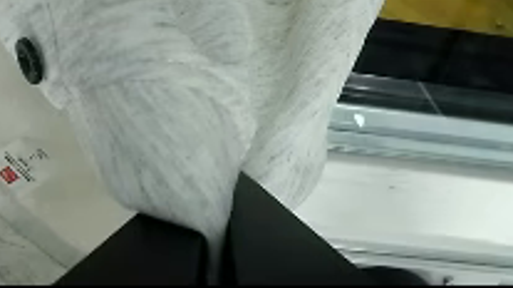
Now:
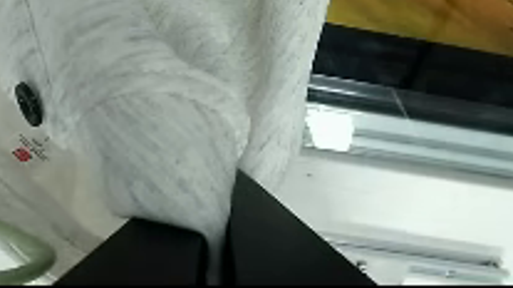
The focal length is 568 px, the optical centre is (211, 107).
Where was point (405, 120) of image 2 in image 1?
[500, 125]
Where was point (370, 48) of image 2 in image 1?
[467, 49]
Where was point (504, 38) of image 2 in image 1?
out of view
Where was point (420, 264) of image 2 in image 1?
[508, 277]
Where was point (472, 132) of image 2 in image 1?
out of view
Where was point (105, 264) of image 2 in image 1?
on the gripper
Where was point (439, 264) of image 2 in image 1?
out of view
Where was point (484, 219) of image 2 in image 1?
out of view
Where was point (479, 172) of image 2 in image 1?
out of view
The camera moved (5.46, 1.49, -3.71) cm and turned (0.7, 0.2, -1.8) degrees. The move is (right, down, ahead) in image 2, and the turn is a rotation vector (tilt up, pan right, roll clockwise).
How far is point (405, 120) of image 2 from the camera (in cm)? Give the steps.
In image 1: (500, 125)
Lens distortion: small
With the camera's turn undone = (500, 125) rotated by (-0.7, -0.2, 1.8) degrees = (497, 141)
Shift in x = 497 - 405 = 92 px
Pixels from centre = 497 - 211 = 286 px
Depth = (focal length · move right - pixels from centre · move ahead) / shift = (568 · 5.46 - 286 · (-3.71)) / 92 = (3101.28 - (-1061.06)) / 92 = 4162.34 / 92 = 45.2 cm
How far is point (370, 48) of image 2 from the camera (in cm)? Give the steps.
In image 1: (467, 49)
Lens distortion: small
With the camera's turn undone = (467, 49) rotated by (-0.7, -0.2, 1.8) degrees = (466, 64)
Shift in x = 466 - 370 = 96 px
Pixels from centre = 466 - 211 = 255 px
Depth = (focal length · move right - pixels from centre · move ahead) / shift = (568 · 5.46 - 255 · (-3.71)) / 96 = (3101.28 - (-946.05)) / 96 = 4047.33 / 96 = 42.2 cm
